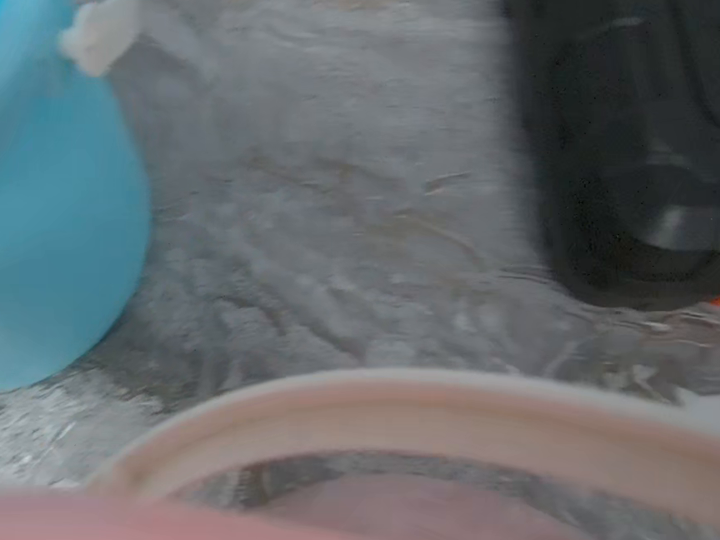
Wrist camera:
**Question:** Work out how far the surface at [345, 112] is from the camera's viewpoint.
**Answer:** Roughly 33.6 cm

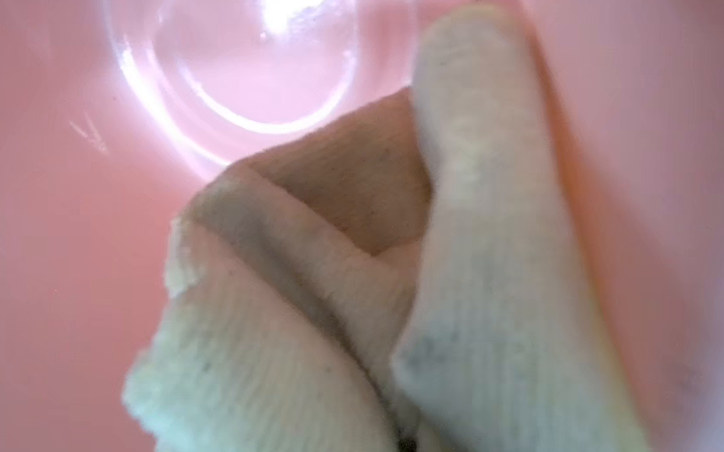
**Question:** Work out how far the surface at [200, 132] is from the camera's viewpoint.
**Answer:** Roughly 15.2 cm

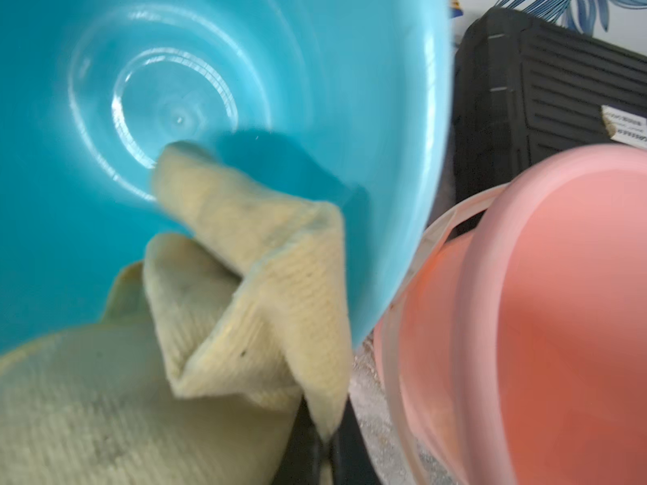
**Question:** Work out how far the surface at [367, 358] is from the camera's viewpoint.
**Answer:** Roughly 27.2 cm

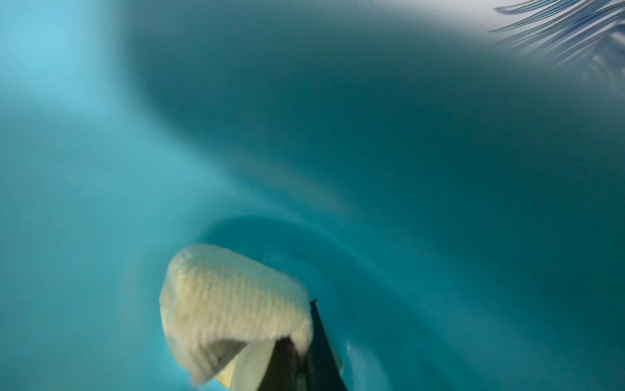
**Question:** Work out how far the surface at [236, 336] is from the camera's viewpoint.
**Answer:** Roughly 7.4 cm

